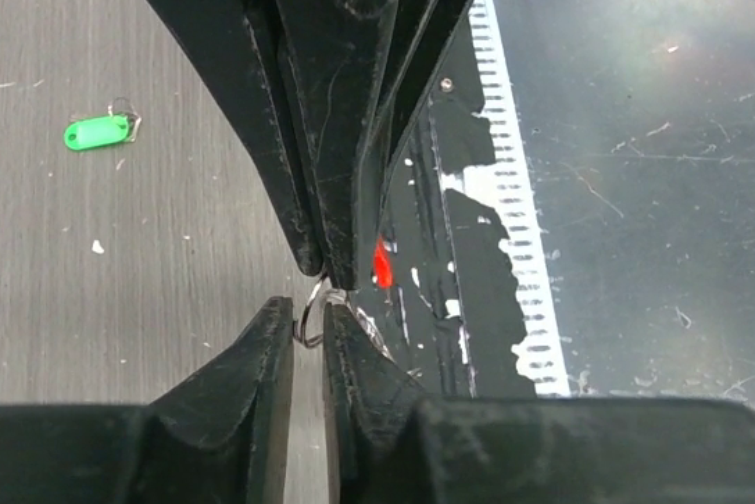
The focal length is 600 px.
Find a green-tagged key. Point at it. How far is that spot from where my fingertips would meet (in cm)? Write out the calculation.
Where the fingertips would meet: pixel (304, 314), depth ~ 14.9 cm
Green-tagged key: pixel (104, 131), depth ~ 44.6 cm
Ahead = object depth - fingertip depth = 44.6 - 14.9 = 29.7 cm
Right of the fingertips ~ -15.4 cm
Down from the fingertips ~ -10.1 cm
Distance = sqrt(ahead**2 + right**2 + down**2) = sqrt(29.7**2 + (-15.4)**2 + (-10.1)**2) = 34.9 cm
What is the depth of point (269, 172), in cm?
11.7
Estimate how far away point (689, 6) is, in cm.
50.7
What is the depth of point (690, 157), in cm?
46.4
